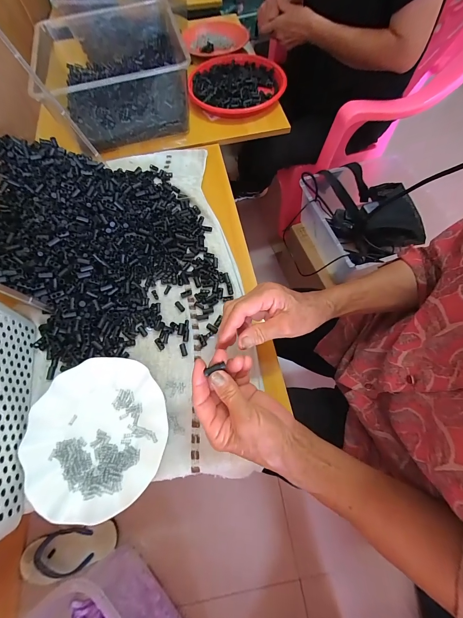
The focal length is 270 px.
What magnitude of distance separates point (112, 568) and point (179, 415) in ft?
1.992

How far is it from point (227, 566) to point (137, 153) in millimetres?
1019

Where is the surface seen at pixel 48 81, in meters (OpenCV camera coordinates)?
(-0.454, -0.567, 0.592)

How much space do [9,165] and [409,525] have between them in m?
0.732

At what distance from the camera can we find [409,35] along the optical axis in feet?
1.695

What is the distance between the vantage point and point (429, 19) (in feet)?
1.613

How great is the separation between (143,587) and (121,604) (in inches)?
2.08

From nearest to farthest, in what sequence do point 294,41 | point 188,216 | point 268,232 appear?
point 188,216, point 294,41, point 268,232

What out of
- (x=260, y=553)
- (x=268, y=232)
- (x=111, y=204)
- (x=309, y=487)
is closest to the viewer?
(x=309, y=487)

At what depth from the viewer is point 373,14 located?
0.534m

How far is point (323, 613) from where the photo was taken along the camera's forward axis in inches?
26.90

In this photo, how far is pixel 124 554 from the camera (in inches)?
28.30

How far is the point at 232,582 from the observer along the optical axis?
722 mm

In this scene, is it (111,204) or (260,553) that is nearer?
(111,204)

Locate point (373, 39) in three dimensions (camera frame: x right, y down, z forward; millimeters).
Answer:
(322, -620, 560)

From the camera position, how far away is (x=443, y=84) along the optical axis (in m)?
0.600

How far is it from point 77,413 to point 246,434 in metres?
0.254

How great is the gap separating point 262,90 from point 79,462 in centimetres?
83.0

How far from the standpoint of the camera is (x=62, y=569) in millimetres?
699

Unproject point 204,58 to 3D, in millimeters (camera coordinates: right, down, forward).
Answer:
(-75, -704, 673)

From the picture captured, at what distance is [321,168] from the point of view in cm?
75.4

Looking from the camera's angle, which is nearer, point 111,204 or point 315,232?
point 111,204

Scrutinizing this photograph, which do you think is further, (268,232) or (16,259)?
(268,232)
